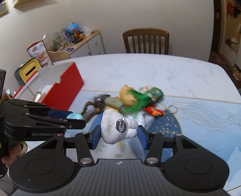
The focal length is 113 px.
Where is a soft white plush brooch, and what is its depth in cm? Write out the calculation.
Position in the image: (115, 128)
Opposite edges: (117, 142), (120, 113)
Span in pixels = √((120 - 117)² + (142 - 113)²) = 29 px
Physical span ≈ 3.7 cm
Distance from the camera = focal length · physical span / span in pixels = 113 · 3.7 / 29 = 14.4 cm
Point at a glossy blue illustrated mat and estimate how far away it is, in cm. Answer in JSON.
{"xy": [203, 114], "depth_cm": 25.8}
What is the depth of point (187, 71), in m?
0.398
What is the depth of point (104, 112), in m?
0.148
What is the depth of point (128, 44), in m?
1.020
